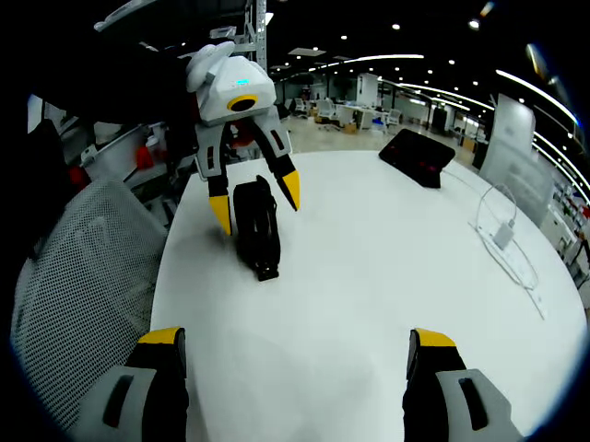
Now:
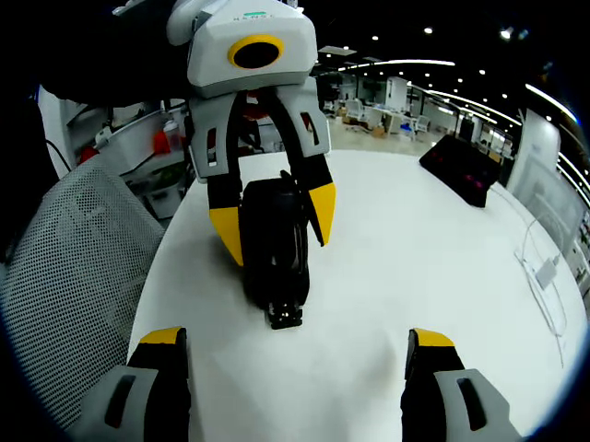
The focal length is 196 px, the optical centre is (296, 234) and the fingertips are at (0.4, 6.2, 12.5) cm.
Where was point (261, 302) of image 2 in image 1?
[249, 262]
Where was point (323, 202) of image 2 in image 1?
[291, 182]
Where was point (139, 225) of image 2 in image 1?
[147, 227]
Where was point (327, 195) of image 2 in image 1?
[294, 178]
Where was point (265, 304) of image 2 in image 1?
[251, 263]
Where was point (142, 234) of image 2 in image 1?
[150, 235]
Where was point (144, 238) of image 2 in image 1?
[152, 239]
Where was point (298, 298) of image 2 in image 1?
[274, 258]
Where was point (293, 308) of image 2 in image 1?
[271, 264]
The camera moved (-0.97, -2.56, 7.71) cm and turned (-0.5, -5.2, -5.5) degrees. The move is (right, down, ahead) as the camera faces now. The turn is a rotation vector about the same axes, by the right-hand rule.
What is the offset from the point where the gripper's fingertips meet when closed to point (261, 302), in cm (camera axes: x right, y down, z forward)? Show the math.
In image 1: (249, 262)
Lens distortion: small
With the camera's turn undone = (249, 262) rotated by (0.5, 5.2, 5.5) degrees = (265, 256)
Disparity in y = 256 - 302 = -46 px
Pixels from centre = 256 - 234 = 22 px
Depth = (focal length * move down - pixels from centre * move ahead) / disparity = (196 * (-2.56) - 22 * 7.71) / (-46) = (-501.76 - 169.62) / (-46) = -671.38 / (-46) = 14.6 cm
Right of the camera: about -2.8 cm
Down from the camera: about 5.4 cm
Offset = (right, down, depth) - fingertips = (-2.8, 5.4, 14.6) - (0.4, 6.2, 12.5) = (-3.2, -0.8, 2.1) cm
If I closed now, would that point be between the fingertips? no
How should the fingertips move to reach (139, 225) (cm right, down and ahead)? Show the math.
In image 1: (147, 227)
Lens distortion: large, but it has little effect on this depth
With the camera's turn undone = (147, 227) rotated by (0.5, 5.2, 5.5) degrees = (175, 213)
Disparity in x = 175 - 139 = 36 px
Pixels from centre = 175 - 296 = -121 px
Depth = (focal length * move right - pixels from centre * move ahead) / disparity = (196 * (-0.97) - (-121) * 7.71) / 36 = (-190.12 - (-932.91)) / 36 = 742.79 / 36 = 20.6 cm
Right of the camera: about -21.7 cm
Down from the camera: about -1.3 cm
Offset = (right, down, depth) - fingertips = (-21.7, -1.3, 20.6) - (0.4, 6.2, 12.5) = (-22.1, -7.5, 8.1) cm
If I closed now, would that point be between the fingertips? no
